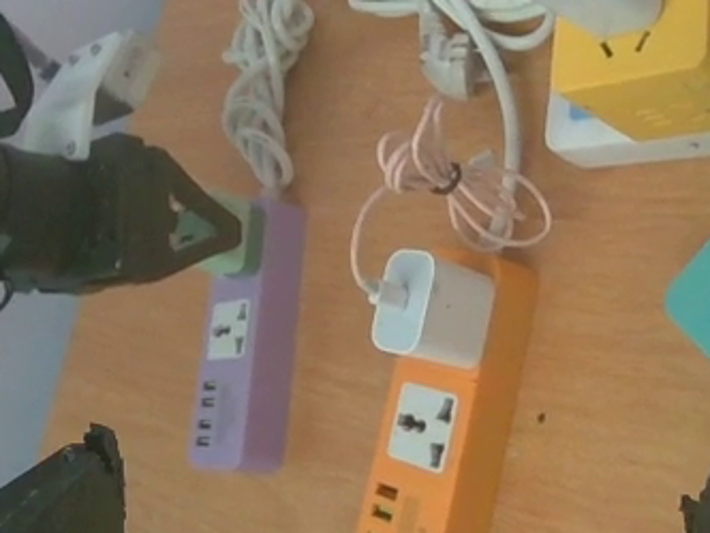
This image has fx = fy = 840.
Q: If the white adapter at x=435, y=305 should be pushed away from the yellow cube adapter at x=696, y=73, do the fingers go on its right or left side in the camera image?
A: right
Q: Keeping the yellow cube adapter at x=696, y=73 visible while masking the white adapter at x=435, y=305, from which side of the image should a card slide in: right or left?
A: left
